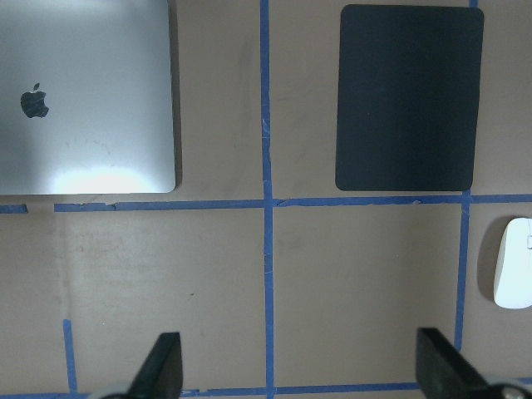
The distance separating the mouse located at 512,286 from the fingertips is 16.5 in.
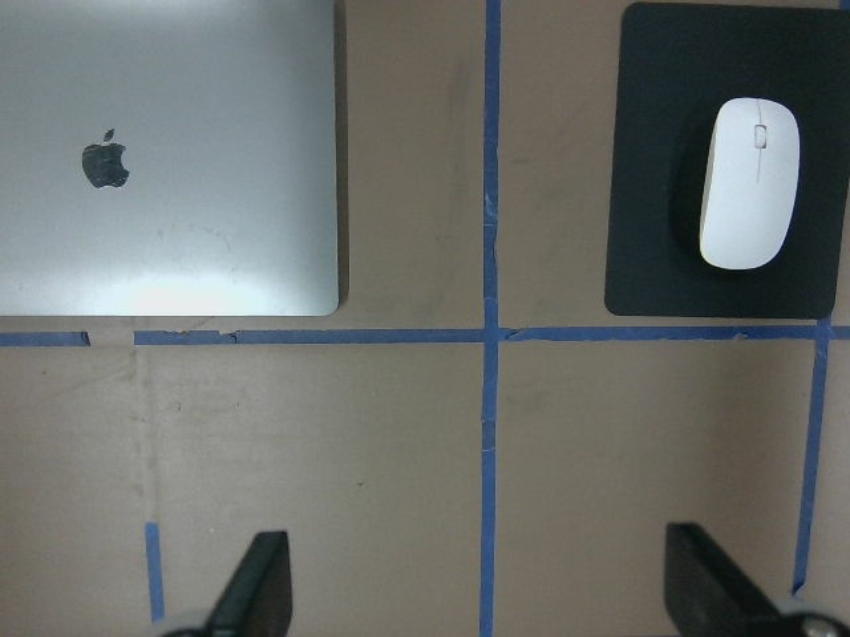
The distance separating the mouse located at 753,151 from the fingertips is 13.6 in.
